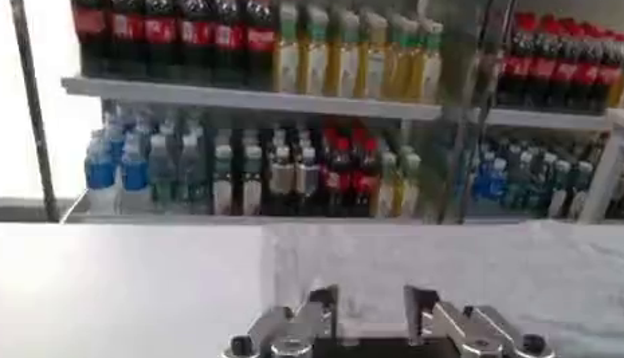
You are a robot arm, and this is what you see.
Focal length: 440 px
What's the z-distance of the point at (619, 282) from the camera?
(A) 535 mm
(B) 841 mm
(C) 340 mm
C
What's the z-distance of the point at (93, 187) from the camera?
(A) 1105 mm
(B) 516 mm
A
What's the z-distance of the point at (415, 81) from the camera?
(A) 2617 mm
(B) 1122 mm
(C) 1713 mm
B
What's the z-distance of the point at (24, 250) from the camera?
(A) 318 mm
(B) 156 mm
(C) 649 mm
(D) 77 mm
A
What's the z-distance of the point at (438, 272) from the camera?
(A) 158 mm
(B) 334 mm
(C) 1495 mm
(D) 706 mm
B
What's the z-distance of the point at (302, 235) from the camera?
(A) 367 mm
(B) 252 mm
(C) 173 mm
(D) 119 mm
A
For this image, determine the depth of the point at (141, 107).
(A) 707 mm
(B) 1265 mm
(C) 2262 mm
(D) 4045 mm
B
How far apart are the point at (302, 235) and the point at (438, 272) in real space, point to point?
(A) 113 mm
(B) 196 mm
A
